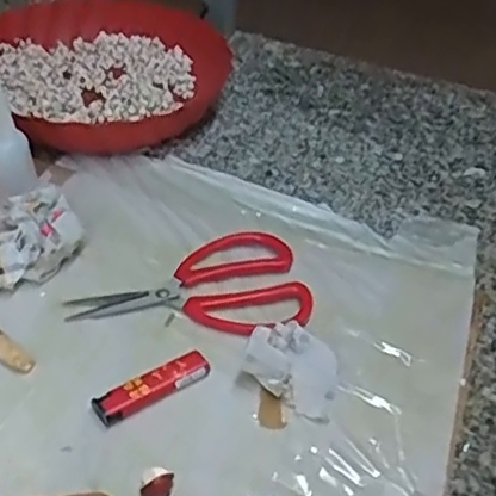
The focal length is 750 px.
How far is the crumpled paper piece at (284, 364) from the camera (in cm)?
45.4
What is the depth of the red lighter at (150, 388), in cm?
45.6
